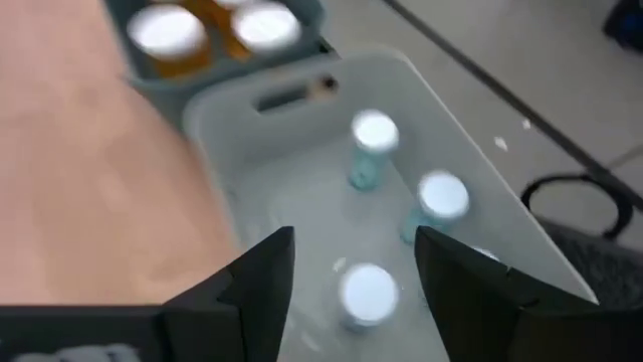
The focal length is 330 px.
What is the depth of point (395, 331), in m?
0.199
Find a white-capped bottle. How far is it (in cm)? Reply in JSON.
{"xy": [440, 207], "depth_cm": 17.2}
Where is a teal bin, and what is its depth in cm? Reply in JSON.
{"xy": [168, 94], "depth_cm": 19.3}
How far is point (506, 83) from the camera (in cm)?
146.9
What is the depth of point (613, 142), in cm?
132.1
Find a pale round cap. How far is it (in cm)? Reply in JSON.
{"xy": [369, 296], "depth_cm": 15.2}
